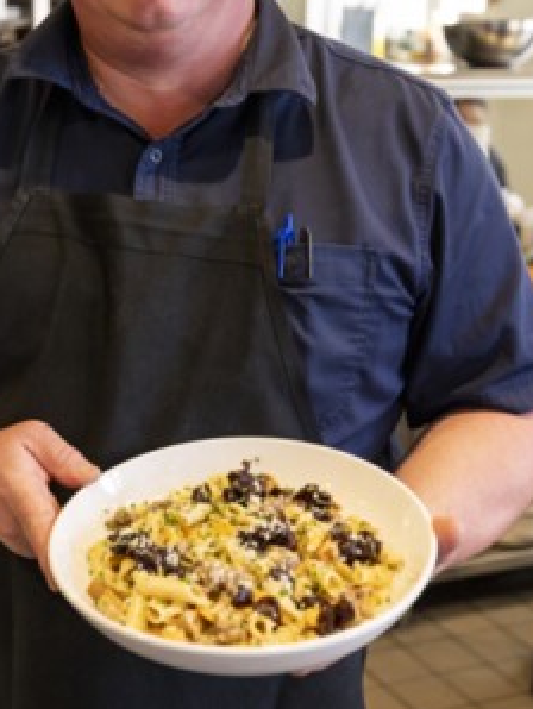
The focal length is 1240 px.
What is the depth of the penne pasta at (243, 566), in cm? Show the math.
Edge pixels: (87, 574), (401, 562)
Physical span ≈ 28.1 cm
Span in pixels = √((401 - 87)² + (574 - 562)²) = 314 px
Depth = focal length × physical span / span in pixels = 1240 × 28.1 / 314 = 111.0 cm
